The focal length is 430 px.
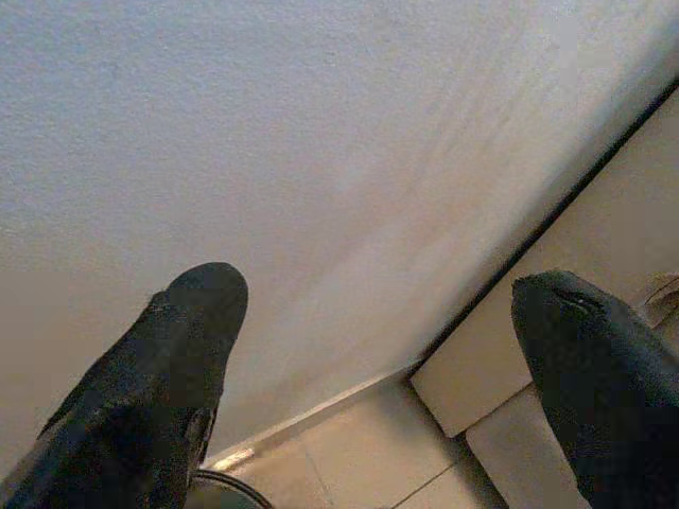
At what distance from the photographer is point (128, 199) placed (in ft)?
0.62

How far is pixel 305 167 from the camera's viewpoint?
9.33 inches

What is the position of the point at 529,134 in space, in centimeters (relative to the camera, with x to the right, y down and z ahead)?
(15.9, -10.3, 36.0)

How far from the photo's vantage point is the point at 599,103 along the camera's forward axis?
38.8 centimetres

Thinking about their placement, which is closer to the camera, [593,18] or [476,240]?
[593,18]

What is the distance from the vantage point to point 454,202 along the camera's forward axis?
38.2cm

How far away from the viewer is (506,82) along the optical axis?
279 mm

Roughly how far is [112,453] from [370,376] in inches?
29.30

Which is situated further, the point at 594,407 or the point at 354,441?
the point at 354,441

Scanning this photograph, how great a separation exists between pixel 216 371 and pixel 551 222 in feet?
1.95

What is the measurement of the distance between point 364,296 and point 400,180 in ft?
0.54

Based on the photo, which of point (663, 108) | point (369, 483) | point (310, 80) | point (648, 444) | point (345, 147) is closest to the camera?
point (648, 444)

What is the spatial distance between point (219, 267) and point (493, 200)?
387 mm

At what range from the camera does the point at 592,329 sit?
0.237 ft

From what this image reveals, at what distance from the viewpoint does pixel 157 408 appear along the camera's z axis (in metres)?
0.06

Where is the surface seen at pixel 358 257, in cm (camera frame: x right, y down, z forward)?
(1.4, 0.0, 35.9)

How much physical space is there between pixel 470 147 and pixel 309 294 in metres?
0.17

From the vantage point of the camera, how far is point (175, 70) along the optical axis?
6.12 inches

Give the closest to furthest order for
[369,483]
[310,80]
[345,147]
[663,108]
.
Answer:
[310,80]
[345,147]
[663,108]
[369,483]

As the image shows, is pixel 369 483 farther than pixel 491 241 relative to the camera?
Yes

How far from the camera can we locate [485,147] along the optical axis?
33.3 cm

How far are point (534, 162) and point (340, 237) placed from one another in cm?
22.2

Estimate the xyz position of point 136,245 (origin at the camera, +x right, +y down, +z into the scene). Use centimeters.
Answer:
(-10.0, -0.6, 21.1)
